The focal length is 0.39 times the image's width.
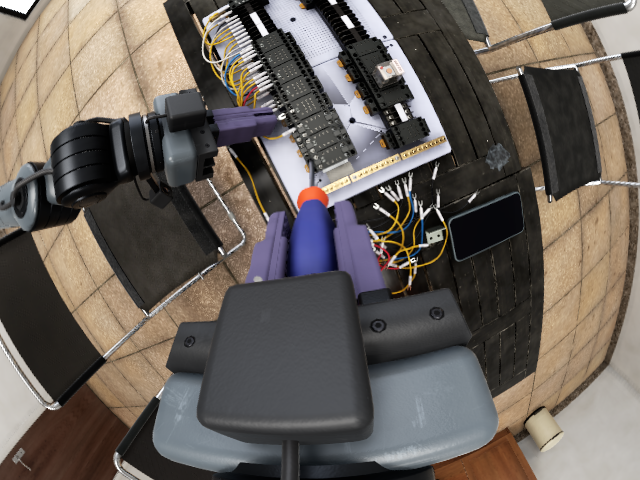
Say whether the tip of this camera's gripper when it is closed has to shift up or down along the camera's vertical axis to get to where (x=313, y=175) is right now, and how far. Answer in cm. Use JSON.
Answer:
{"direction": "up", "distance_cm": 4.8}

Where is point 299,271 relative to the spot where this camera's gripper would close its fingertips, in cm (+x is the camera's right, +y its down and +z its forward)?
(-0.5, 2.4, -4.9)

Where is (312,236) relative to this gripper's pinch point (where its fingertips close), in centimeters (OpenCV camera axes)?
(0.0, 0.8, -3.4)

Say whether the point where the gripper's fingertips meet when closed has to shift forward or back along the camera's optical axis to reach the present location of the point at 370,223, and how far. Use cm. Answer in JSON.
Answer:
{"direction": "forward", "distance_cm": 19.5}

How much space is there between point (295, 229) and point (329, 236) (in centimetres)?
2.0

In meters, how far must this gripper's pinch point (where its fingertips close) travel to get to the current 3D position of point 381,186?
0.213

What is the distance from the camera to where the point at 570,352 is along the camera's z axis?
1016 mm

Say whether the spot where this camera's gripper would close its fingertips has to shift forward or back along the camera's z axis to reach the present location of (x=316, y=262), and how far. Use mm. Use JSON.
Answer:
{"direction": "back", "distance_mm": 49}

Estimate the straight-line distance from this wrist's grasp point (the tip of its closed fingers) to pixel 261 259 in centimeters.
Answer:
5.2

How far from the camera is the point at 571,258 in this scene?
0.830 metres

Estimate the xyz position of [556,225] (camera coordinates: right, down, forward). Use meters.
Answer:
(1.103, -0.068, 0.789)

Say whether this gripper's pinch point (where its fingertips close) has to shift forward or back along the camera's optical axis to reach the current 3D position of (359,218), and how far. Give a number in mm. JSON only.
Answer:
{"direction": "forward", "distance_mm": 193}

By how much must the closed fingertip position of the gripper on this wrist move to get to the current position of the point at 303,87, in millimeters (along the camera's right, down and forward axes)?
(-16, -175, 105)

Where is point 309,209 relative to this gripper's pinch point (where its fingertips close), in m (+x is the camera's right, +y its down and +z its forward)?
(-0.002, -0.009, -0.008)

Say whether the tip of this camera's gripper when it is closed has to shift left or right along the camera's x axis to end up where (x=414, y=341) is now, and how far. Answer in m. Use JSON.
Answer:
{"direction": "right", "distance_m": 0.029}

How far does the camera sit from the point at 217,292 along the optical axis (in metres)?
0.886

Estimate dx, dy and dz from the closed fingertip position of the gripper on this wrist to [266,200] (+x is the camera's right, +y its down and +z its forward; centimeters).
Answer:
(-7.2, -4.7, 18.9)

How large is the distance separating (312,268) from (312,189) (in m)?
0.082

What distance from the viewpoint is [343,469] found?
0.035 metres

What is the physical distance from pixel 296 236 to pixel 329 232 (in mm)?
17
